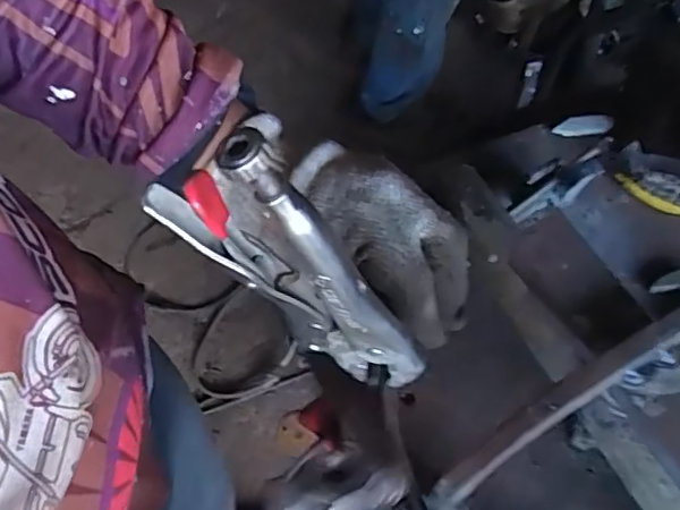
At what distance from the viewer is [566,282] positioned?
0.27 metres

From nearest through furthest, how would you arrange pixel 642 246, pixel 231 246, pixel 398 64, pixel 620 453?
pixel 231 246
pixel 620 453
pixel 642 246
pixel 398 64

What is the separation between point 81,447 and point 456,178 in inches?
9.30

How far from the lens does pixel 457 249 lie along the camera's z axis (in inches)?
13.25

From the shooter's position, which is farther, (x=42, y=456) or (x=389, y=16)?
(x=389, y=16)

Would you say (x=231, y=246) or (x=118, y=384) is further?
(x=118, y=384)

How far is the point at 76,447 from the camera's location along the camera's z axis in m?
0.24

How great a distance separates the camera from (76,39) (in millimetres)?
295

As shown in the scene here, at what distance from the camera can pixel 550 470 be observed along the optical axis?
32.3 centimetres

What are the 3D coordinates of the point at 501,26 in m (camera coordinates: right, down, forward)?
(0.409, -0.578, 1.634)

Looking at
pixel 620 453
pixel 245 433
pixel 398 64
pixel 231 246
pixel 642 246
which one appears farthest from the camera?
pixel 398 64

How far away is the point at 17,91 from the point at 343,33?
1620 mm

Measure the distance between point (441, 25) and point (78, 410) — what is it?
1161 mm

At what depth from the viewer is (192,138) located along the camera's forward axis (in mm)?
314

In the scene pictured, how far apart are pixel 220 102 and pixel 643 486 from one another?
0.26 meters

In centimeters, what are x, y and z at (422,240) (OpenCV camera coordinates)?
(4.2, -0.7, 33.1)

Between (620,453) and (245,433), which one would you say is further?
(245,433)

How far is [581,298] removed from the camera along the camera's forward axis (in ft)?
0.87

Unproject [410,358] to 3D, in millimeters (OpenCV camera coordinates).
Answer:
(32, 47, 294)

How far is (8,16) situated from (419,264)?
0.713 ft

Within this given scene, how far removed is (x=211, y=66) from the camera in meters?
0.32

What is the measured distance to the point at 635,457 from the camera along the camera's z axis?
28.5 cm
